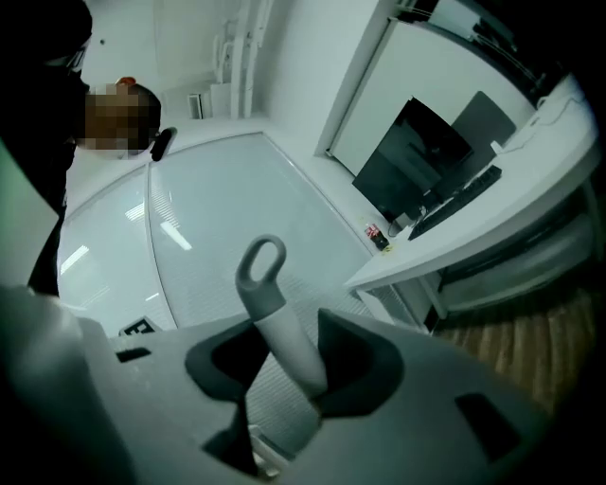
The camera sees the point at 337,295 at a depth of 0.750m.
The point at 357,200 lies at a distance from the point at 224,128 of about 1.528m.
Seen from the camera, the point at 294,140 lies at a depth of 1.293m.
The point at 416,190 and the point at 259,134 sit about 1.473m from each other.
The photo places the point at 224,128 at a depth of 1.178m.
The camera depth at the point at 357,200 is 1.091m.
